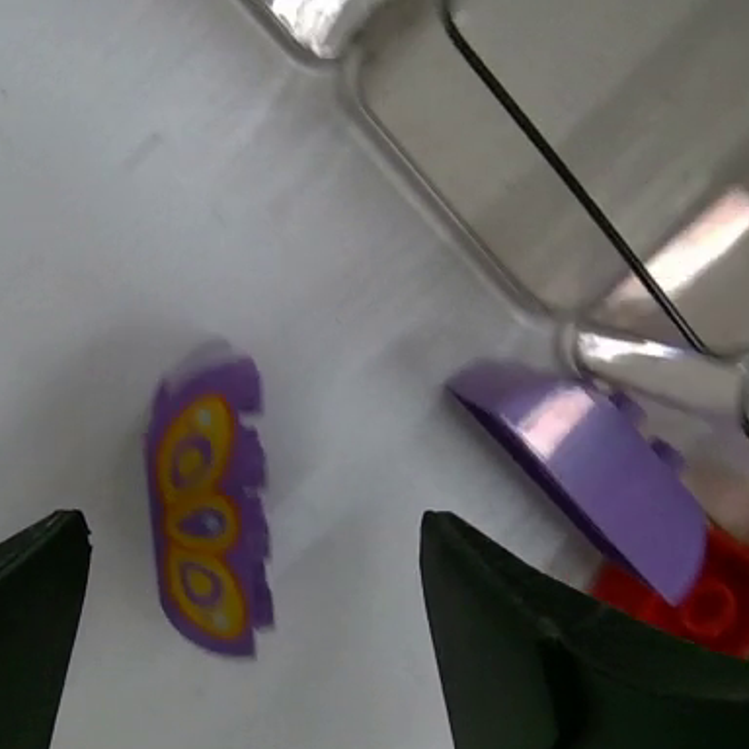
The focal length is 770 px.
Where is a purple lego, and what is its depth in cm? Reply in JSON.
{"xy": [205, 461], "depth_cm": 14.8}
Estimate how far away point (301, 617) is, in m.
0.193
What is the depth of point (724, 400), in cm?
19.0
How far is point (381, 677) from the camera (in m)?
0.199
